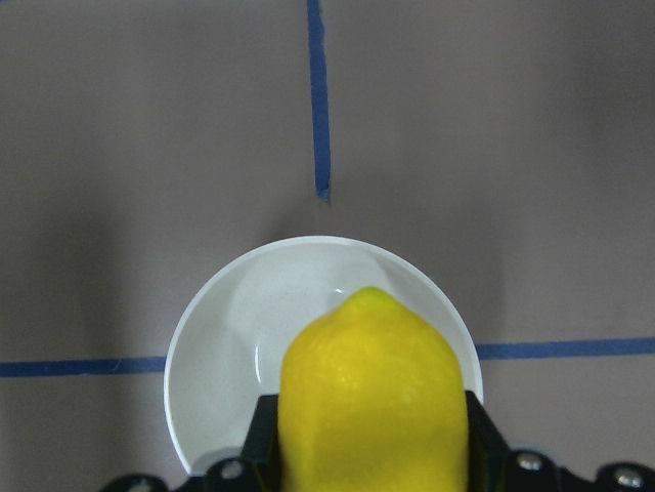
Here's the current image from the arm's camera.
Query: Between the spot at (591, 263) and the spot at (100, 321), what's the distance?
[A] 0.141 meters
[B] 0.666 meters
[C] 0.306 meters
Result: [C] 0.306 meters
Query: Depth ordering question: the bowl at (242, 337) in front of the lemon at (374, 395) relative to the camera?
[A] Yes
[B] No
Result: [B] No
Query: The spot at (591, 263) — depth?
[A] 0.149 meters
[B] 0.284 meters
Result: [B] 0.284 meters
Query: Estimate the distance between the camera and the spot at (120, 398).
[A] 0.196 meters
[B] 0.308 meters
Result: [B] 0.308 meters
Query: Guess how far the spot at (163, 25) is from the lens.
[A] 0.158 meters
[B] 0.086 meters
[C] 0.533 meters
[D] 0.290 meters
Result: [D] 0.290 meters
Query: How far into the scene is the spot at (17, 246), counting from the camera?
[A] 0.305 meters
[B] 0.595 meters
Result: [A] 0.305 meters
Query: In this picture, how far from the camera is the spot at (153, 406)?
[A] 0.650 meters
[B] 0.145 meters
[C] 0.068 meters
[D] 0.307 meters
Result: [D] 0.307 meters
